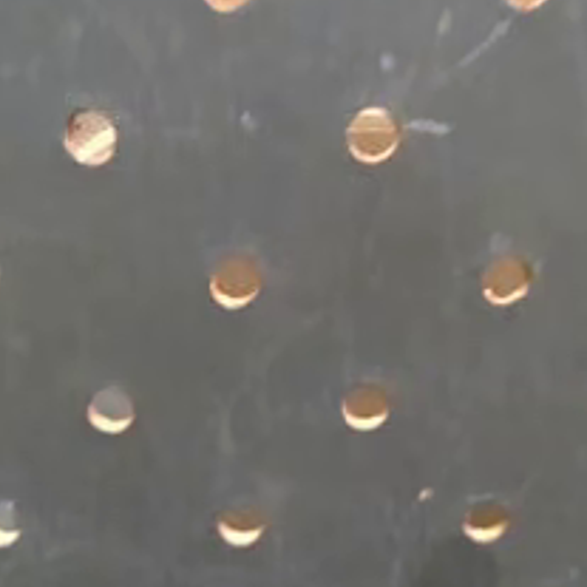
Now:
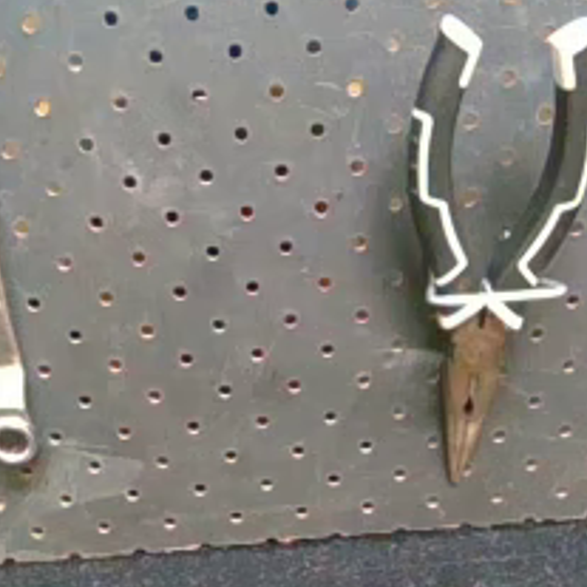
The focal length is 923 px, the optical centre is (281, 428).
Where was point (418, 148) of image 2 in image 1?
out of view
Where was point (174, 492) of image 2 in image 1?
out of view
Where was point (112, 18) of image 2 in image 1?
out of view
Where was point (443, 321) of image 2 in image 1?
out of view
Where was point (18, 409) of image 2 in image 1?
out of view
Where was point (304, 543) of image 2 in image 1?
out of view
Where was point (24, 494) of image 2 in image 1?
out of view
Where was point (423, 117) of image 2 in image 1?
out of view
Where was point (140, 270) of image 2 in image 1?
out of view
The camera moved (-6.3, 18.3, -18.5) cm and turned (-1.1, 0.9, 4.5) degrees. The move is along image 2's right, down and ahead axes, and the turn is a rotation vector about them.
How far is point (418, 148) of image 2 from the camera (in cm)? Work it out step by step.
Match in image 1: out of view, so can't triangulate
Depth: about 28.0 cm
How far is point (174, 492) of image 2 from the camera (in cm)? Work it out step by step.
Match in image 1: out of view, so can't triangulate
Depth: about 36.1 cm
